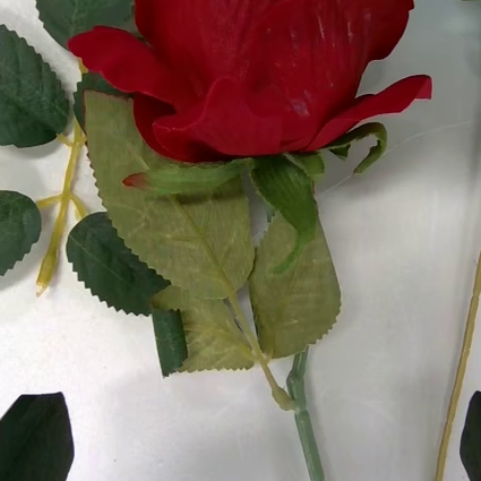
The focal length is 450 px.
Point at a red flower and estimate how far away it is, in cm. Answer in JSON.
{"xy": [237, 29], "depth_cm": 9.6}
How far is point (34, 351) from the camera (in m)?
0.15
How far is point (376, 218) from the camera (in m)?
0.17
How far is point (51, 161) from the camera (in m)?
0.15
